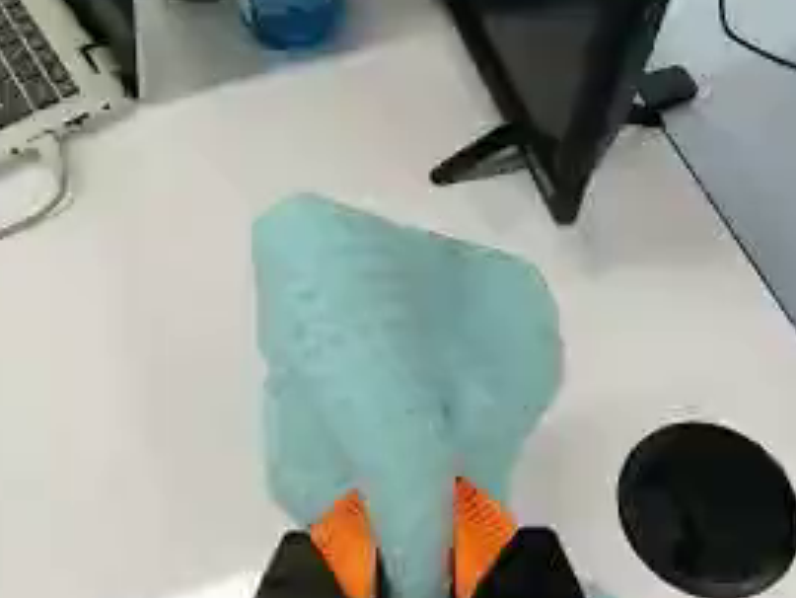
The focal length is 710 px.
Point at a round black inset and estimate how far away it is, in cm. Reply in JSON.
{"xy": [708, 504], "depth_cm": 35.1}
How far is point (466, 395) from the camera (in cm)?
20.3
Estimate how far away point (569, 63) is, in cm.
31.1
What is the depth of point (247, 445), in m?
0.369
